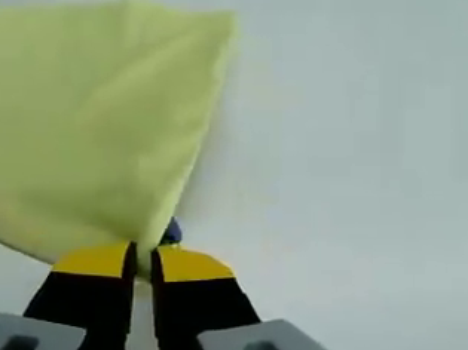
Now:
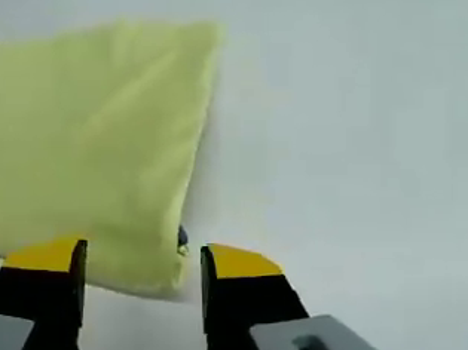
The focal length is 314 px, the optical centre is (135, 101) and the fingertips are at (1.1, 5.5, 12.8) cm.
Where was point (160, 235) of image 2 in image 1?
[151, 224]
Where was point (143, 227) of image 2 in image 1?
[135, 214]
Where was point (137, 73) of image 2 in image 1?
[148, 52]
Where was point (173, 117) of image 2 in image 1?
[180, 103]
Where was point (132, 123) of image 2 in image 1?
[133, 103]
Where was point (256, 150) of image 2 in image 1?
[260, 147]
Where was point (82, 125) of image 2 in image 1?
[83, 100]
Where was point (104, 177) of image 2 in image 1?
[97, 156]
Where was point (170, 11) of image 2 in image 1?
out of view
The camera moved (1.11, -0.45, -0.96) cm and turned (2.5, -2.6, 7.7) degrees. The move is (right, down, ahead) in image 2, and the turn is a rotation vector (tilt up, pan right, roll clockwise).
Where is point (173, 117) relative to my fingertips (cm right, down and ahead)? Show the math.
Same point in image 1: (180, 103)
Lens distortion: small
Corrected for the turn = (180, 103) rotated by (-2.5, 2.6, -7.7) degrees = (195, 110)
Disparity in x = 195 - 173 = 22 px
Pixels from centre = 195 - 135 = 60 px
Depth = (focal length * move right - pixels from centre * move ahead) / disparity = (314 * 1.11 - 60 * (-0.96)) / 22 = (348.54 - (-57.6)) / 22 = 406.14 / 22 = 18.5 cm
Right of the camera = (x - centre x) * depth / focal length = (173 - 135) * 18.5 / 314 = 2.2 cm
Down from the camera = (y - centre y) * depth / focal length = (117 - 101) * 18.5 / 314 = 0.9 cm
From the fingertips = (right, down, depth) - fingertips = (2.2, 0.9, 18.5) - (1.1, 5.5, 12.8) = (1.1, -4.6, 5.7) cm
If I closed now, would that point be between the fingertips? no
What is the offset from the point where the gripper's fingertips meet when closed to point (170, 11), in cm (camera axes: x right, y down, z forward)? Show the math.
Same point in image 1: out of view, so can't triangulate
Depth ~ 30.5 cm
Right of the camera ~ 3.5 cm
Down from the camera ~ -9.1 cm
From the fingertips = (right, down, depth) - fingertips = (3.5, -9.1, 30.5) - (1.1, 5.5, 12.8) = (2.4, -14.6, 17.7) cm
If I closed now, would that point be between the fingertips? no
